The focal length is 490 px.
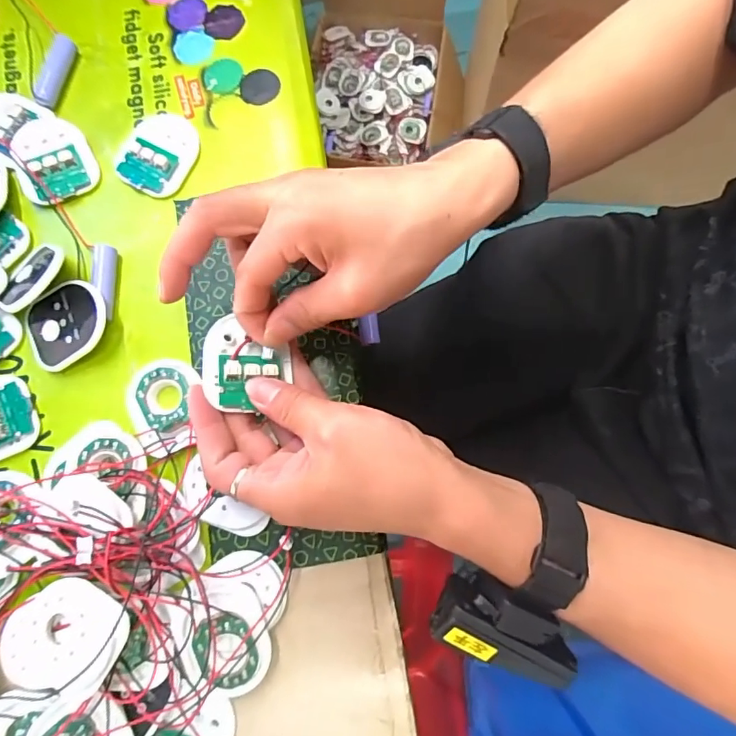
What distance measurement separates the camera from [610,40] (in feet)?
0.945

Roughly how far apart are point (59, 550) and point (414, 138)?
3.441 ft

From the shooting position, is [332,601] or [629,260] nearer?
[332,601]

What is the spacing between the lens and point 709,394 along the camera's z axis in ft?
1.074

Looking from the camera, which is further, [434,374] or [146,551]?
[434,374]

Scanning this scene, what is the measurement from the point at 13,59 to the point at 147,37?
0.101 m

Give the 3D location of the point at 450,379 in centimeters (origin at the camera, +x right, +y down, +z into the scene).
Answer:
(7.1, 1.0, 42.0)

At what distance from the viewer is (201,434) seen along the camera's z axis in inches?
9.85

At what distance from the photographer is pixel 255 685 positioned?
267 mm

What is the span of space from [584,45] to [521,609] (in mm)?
321

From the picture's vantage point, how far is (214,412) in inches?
10.23

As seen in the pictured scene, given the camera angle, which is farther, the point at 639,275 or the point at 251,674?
the point at 639,275

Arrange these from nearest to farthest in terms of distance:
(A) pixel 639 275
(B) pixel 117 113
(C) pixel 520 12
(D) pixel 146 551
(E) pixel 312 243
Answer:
(E) pixel 312 243 < (D) pixel 146 551 < (B) pixel 117 113 < (A) pixel 639 275 < (C) pixel 520 12

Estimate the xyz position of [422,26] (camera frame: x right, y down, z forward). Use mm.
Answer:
(123, -772, 1103)

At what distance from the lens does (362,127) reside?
107.9cm

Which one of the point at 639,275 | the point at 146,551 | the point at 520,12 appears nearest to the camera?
the point at 146,551

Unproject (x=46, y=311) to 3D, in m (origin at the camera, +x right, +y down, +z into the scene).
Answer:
(-0.201, -0.035, 0.305)

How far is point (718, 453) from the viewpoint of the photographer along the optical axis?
0.329 metres

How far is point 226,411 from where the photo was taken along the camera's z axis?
26.4 centimetres

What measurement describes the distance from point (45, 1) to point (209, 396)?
0.339 metres

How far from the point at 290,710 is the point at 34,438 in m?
0.222

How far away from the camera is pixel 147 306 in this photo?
320 mm

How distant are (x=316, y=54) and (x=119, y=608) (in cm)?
123.2
